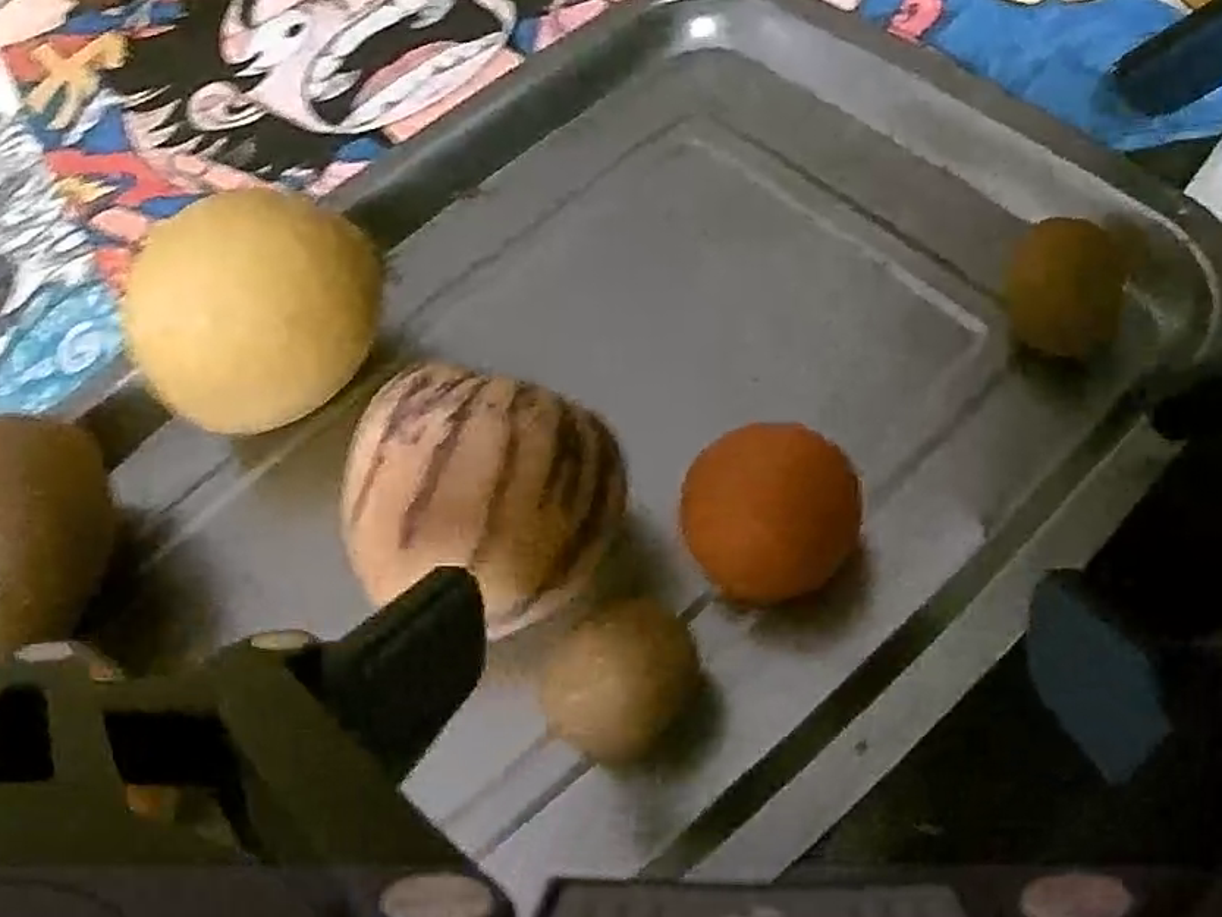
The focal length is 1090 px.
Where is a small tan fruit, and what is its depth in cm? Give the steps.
Location: (624, 678)
Edges: (561, 636), (681, 721)
Size in the image = √((681 − 561)² + (721 − 636)²) = 147 px
Actual size ≈ 2.6 cm
Depth = focal length × actual size ÷ size in the image = 1090 × 2.6 ÷ 147 = 19.3 cm
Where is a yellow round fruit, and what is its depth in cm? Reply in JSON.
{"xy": [253, 311], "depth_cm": 21.6}
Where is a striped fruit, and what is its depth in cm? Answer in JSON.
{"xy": [484, 502], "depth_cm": 18.0}
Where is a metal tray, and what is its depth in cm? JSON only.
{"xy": [748, 216], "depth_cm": 27.3}
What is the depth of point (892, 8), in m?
0.30
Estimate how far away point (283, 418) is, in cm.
23.1
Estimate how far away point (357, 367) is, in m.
0.24
